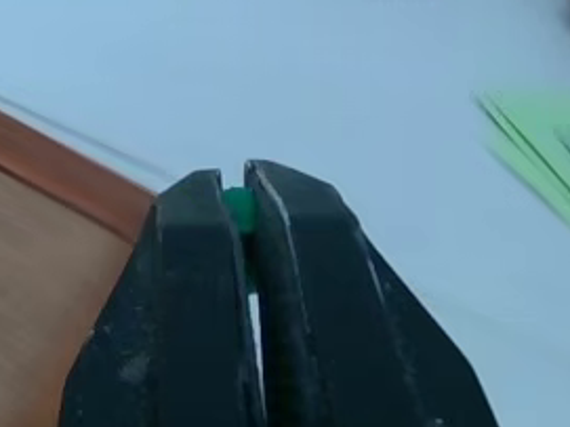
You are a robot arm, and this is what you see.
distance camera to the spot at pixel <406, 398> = 6.7 centimeters
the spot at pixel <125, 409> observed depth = 6.5 centimeters
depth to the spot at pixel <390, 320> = 7.3 centimeters
